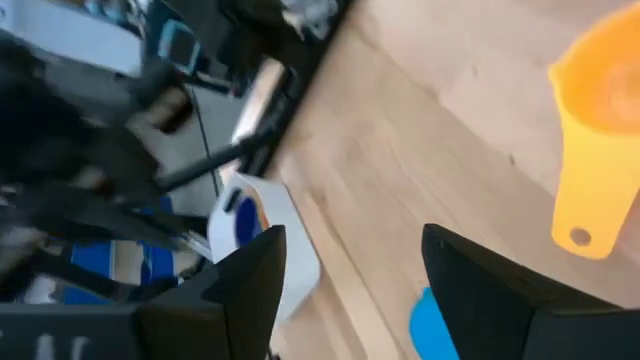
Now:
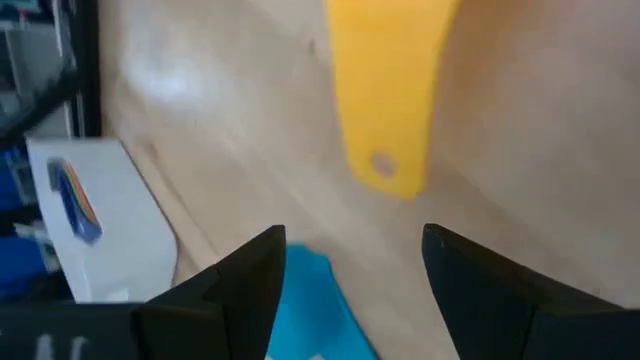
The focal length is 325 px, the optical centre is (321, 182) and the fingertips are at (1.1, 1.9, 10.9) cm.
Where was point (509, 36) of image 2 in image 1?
out of view
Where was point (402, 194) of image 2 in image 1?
[590, 256]
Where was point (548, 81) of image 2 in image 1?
out of view
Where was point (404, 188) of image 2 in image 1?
[593, 253]
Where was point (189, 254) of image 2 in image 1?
[333, 287]
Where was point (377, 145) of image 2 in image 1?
[579, 224]
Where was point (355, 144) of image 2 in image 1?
[561, 221]
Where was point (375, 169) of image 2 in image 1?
[572, 239]
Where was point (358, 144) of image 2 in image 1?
[563, 221]
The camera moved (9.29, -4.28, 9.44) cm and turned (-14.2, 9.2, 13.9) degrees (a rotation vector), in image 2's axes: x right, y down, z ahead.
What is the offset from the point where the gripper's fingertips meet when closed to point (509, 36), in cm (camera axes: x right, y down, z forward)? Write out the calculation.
Same point in image 1: out of view, so can't triangulate
Depth ≈ 9.4 cm
Right of the camera = (x - centre x) * depth / focal length = (509 - 321) * 9.4 / 325 = 5.4 cm
Down from the camera = (y - centre y) * depth / focal length = (36 - 182) * 9.4 / 325 = -4.2 cm
From the fingertips = (right, down, depth) - fingertips = (5.4, -4.2, 9.4) - (1.1, 1.9, 10.9) = (4.3, -6.1, -1.5) cm
Between the fingers? no
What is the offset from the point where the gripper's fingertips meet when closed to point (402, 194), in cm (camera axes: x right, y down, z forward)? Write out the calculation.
Same point in image 1: (590, 256)
Lens distortion: small
With the camera's turn undone = (590, 256) rotated by (14.2, -9.2, -13.9) degrees = (511, 118)
Parallax in x = 511 - 402 = 109 px
Pixels from centre = 511 - 321 = 190 px
Depth = (focal length * move right - pixels from centre * move ahead) / parallax = (325 * 9.29 - 190 * 9.44) / 109 = (3019.25 - 1793.6) / 109 = 1225.65 / 109 = 11.2 cm
Right of the camera = (x - centre x) * depth / focal length = (402 - 321) * 11.2 / 325 = 2.8 cm
Down from the camera = (y - centre y) * depth / focal length = (194 - 182) * 11.2 / 325 = 0.4 cm
From the fingertips = (right, down, depth) - fingertips = (2.8, 0.4, 11.2) - (1.1, 1.9, 10.9) = (1.7, -1.5, 0.3) cm
Between the fingers? maybe
